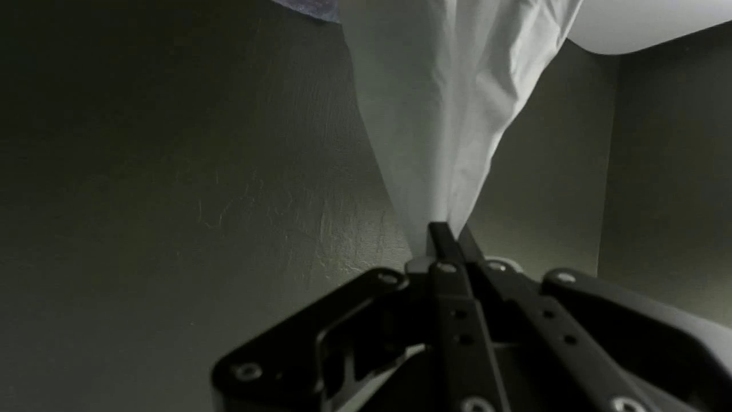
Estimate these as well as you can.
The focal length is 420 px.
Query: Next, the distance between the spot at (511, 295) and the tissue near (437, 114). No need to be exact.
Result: 4 inches
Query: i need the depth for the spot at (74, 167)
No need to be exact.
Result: 18 inches
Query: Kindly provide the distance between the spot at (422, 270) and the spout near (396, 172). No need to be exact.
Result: not in the image
